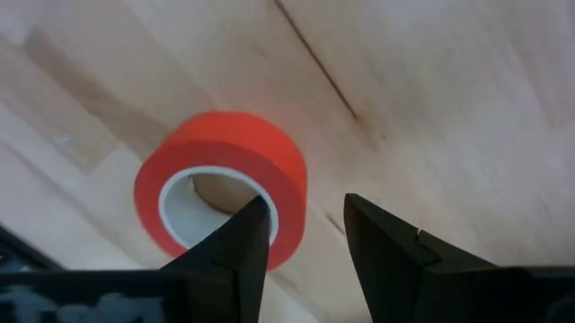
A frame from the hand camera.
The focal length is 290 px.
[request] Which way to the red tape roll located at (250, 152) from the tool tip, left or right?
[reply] left
